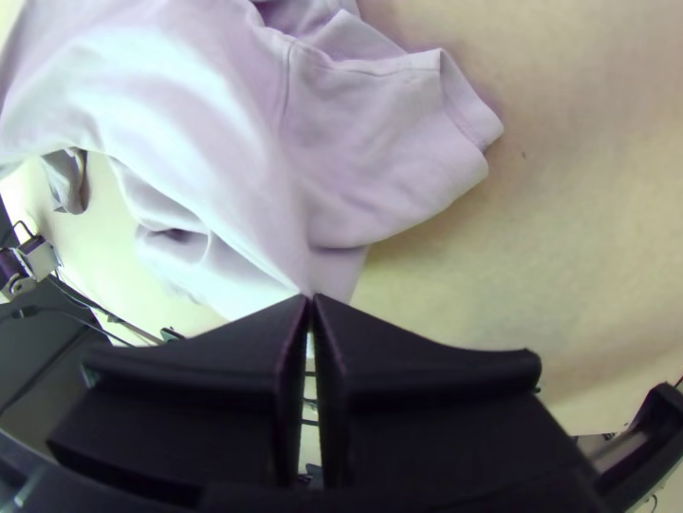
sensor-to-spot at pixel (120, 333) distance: 46.2 cm
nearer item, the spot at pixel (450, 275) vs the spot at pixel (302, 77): the spot at pixel (302, 77)
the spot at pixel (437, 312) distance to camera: 21.5 cm
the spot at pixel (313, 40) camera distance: 12.1 cm
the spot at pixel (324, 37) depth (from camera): 12.0 cm
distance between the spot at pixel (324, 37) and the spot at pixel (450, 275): 15.1 cm
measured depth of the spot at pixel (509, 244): 17.2 cm
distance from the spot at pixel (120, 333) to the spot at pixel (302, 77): 54.0 cm
